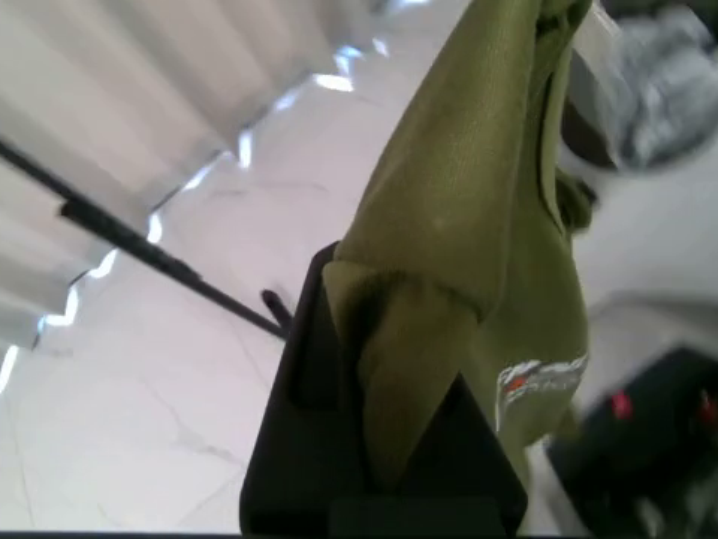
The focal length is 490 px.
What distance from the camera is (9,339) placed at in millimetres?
1443

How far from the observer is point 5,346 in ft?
4.755

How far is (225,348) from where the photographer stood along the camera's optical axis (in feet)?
4.254

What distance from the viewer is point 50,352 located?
147.1cm

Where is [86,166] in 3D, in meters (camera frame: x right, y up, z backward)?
(-0.788, 0.296, -1.321)

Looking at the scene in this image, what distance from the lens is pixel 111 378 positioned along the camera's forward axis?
1.364 meters

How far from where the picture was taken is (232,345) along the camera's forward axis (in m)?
1.292

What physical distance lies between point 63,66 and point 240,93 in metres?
0.516

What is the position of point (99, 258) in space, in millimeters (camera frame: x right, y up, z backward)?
(-875, 37, -1548)

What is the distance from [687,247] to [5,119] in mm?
1570

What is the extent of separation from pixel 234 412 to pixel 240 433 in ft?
0.188

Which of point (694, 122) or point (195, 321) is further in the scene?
point (195, 321)

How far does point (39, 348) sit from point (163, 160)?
749 millimetres

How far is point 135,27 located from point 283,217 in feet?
2.021

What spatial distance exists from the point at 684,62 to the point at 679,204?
479mm

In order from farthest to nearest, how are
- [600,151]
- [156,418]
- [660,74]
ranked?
[156,418], [600,151], [660,74]

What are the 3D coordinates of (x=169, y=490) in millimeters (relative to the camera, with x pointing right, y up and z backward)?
(-480, -562, -1176)

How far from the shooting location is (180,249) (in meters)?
1.487

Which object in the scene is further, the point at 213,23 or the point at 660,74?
the point at 213,23

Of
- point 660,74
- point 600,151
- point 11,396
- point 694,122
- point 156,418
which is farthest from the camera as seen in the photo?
point 11,396

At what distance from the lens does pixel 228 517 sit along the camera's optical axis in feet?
3.626

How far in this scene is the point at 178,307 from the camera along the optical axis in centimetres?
140.0

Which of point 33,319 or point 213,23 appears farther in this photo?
point 33,319
